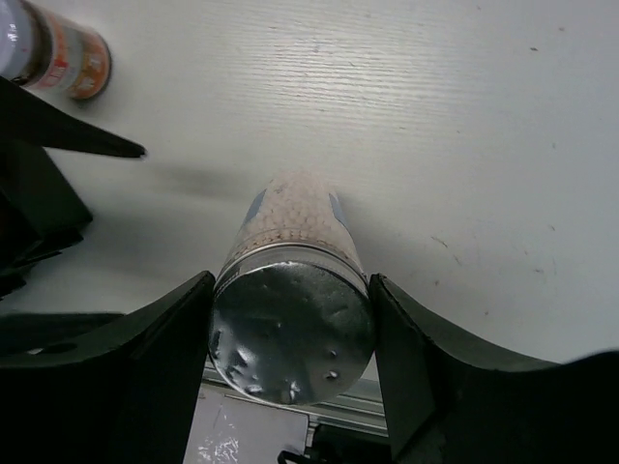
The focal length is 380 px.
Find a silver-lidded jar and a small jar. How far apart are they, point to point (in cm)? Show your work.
Silver-lidded jar: at (291, 331), depth ~ 12.6 cm
Small jar: at (50, 53), depth ~ 26.9 cm
Difference in the image plane ~ 24.3 cm
Depth difference = 26.9 - 12.6 = 14.3 cm
Straight-line distance = sqrt(difference in the image plane**2 + depth difference**2) = sqrt(24.3**2 + 14.3**2) = 28.2 cm
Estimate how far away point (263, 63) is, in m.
0.314
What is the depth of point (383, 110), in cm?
30.7
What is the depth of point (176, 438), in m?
0.104
